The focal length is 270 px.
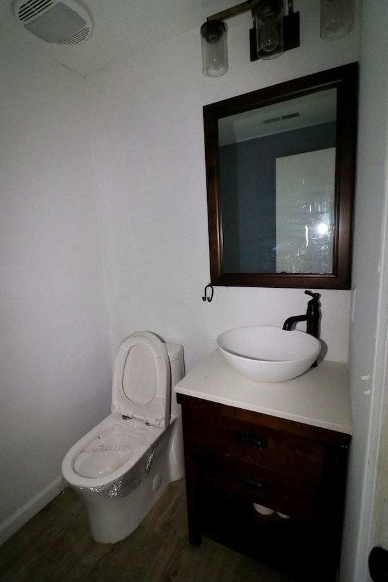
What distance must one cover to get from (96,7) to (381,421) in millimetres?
1819

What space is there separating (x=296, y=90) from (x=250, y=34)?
34 cm

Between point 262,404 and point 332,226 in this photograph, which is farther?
point 332,226

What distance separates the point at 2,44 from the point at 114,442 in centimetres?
205

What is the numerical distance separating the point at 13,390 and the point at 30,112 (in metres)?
1.45

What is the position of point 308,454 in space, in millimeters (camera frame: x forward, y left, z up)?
(915, -389, -558)

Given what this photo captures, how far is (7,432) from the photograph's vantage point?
4.38ft

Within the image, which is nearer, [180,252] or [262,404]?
[262,404]

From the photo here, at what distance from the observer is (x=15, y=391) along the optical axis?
4.48 feet

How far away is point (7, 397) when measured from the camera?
4.38 feet

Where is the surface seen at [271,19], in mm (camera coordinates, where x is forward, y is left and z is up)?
(1030, -301, 1053)

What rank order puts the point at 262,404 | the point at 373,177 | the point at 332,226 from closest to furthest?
the point at 373,177, the point at 262,404, the point at 332,226

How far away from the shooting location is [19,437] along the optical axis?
1.39 m

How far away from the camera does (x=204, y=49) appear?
1.14 meters

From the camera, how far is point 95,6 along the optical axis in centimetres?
118

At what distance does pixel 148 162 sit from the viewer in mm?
1554

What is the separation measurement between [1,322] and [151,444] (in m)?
0.95

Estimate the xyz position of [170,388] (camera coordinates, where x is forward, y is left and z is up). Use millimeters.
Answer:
(1473, 131, -541)

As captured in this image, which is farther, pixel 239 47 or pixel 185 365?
pixel 185 365

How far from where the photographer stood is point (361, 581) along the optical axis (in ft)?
1.73

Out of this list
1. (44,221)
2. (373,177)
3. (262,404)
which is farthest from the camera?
(44,221)

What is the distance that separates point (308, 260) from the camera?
126 centimetres

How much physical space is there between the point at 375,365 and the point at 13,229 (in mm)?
1558
